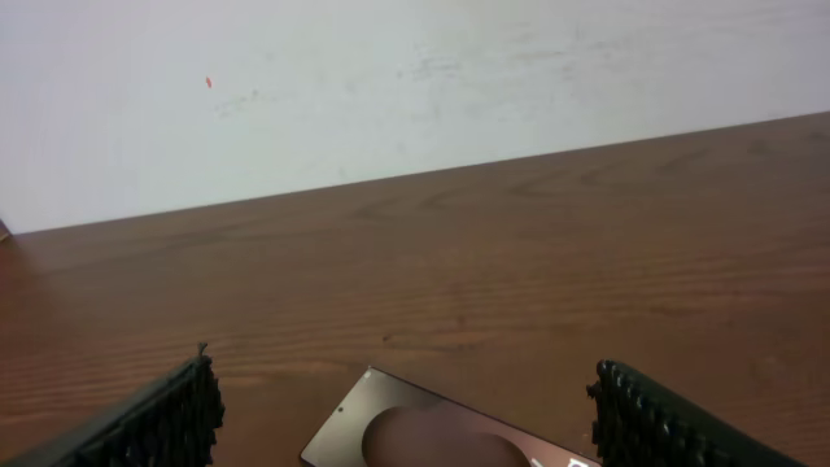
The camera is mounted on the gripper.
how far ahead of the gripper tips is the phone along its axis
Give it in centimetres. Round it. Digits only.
14
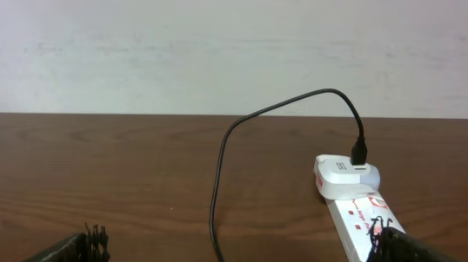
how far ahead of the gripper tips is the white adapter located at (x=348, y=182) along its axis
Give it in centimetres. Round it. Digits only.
21
